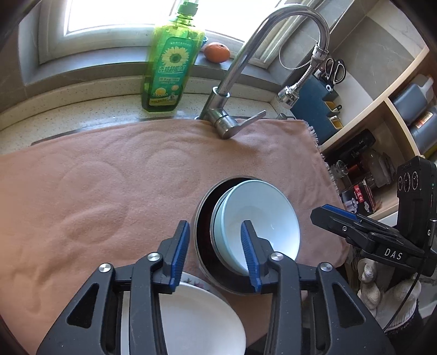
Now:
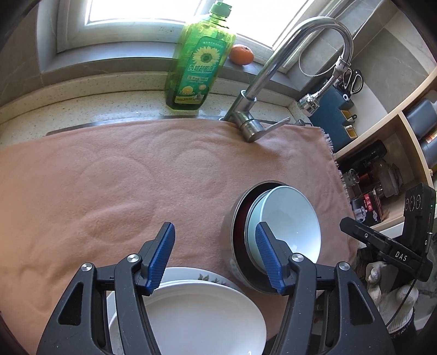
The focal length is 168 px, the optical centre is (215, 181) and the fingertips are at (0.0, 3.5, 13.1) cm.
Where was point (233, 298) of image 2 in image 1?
[206, 299]
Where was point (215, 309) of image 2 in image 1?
[190, 311]
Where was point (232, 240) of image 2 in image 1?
[196, 239]
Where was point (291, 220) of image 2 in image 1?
[265, 216]
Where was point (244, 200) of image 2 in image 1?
[209, 197]
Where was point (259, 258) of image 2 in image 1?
[230, 258]
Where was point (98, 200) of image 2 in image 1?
[75, 204]
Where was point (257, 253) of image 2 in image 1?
[227, 252]
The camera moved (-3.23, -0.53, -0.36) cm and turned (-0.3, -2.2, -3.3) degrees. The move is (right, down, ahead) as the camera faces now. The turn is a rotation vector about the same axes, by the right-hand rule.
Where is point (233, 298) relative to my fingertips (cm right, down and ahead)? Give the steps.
Same point in image 1: (206, 299)
Lens distortion: too large to triangulate
Depth: about 14.8 cm
Right of the camera: about 1.9 cm
Down from the camera: about 12.5 cm
Offset = (right, down, depth) - fingertips = (1.9, 12.5, 14.8) - (0.0, 3.5, 13.1) = (1.9, 9.0, 1.7) cm
Would closing now pinch that exact spot? no
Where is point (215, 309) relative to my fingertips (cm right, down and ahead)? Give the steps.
Same point in image 1: (190, 311)
Lens distortion: too large to triangulate
Depth: about 15.3 cm
Right of the camera: about 0.0 cm
Down from the camera: about 14.8 cm
Offset = (right, down, depth) - fingertips = (0.0, 14.8, 15.3) - (0.0, 3.5, 13.1) = (0.0, 11.3, 2.2) cm
Would closing now pinch that exact spot? no
